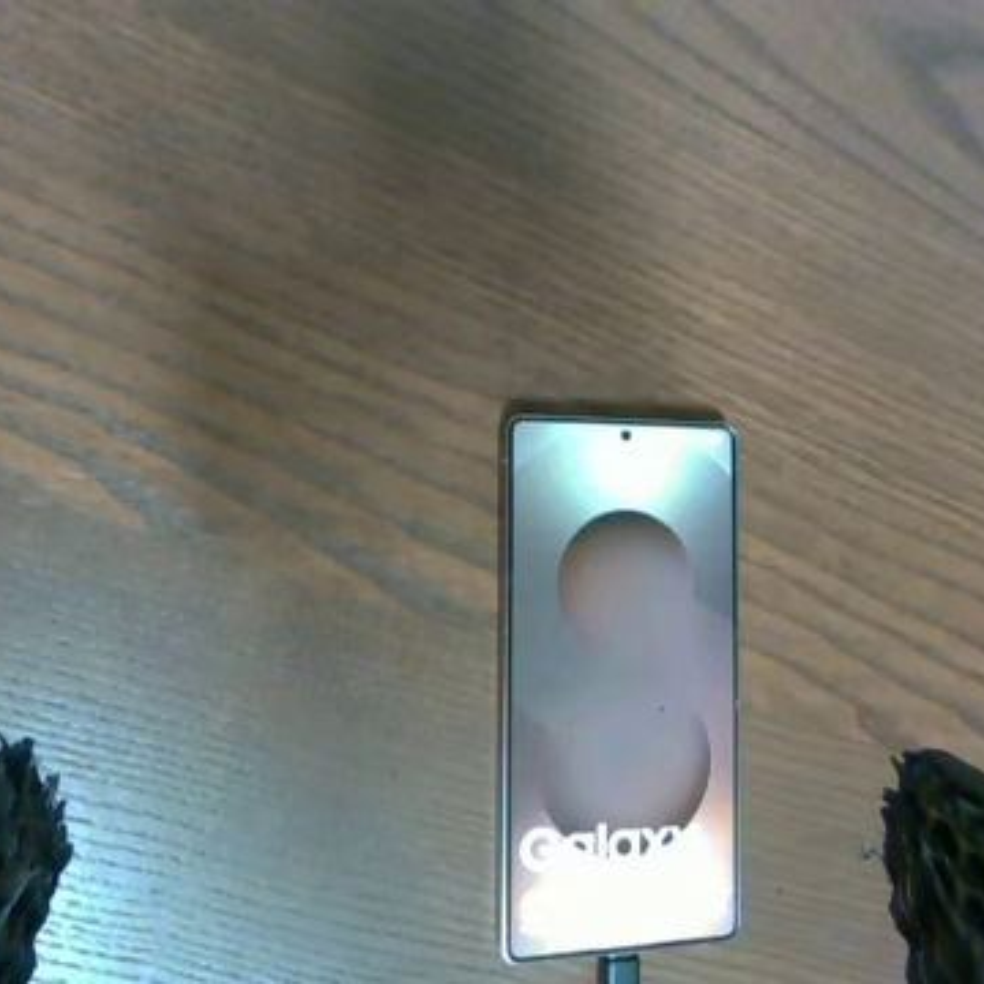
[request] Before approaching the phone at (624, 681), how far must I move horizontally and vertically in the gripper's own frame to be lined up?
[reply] Right: 55 mm / down: 104 mm.
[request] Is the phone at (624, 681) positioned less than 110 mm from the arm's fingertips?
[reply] No.
